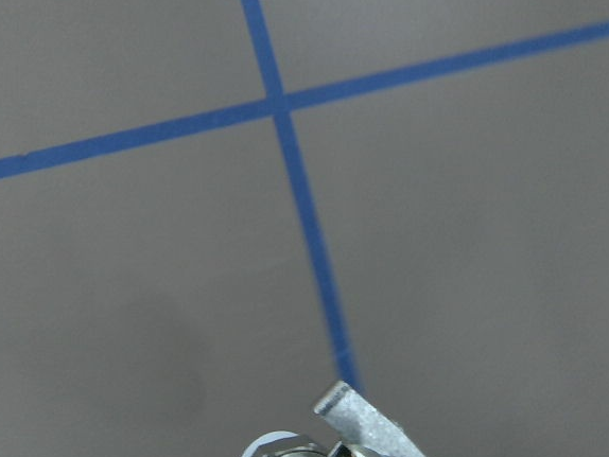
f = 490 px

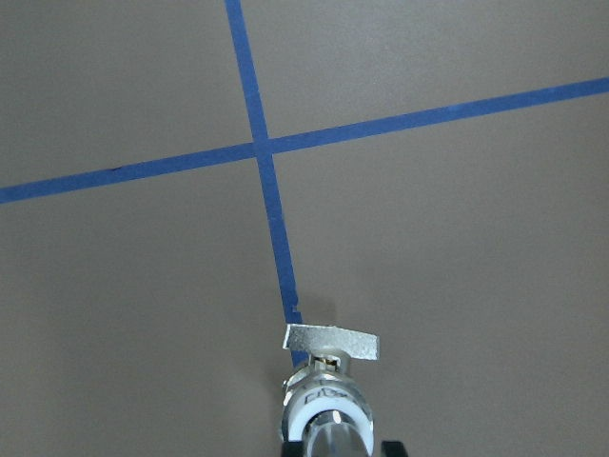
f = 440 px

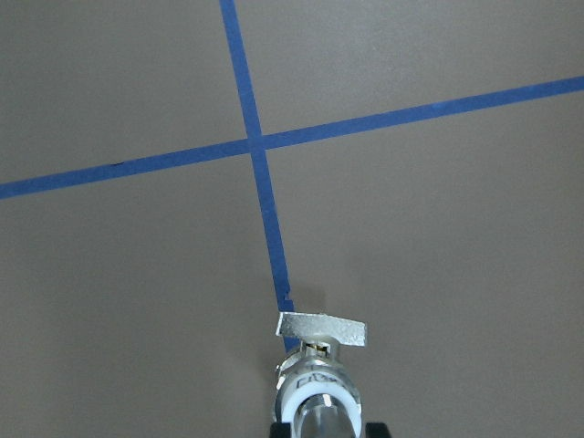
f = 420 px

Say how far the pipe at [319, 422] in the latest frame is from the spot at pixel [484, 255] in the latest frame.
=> 17.1 centimetres
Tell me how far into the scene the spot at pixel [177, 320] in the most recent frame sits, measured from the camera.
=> 26.9 centimetres
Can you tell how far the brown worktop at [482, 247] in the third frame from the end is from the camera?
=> 28.3 centimetres
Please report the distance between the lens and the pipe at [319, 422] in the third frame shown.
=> 15.8 centimetres
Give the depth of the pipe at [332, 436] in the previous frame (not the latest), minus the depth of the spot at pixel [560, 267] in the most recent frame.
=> -11.8 centimetres
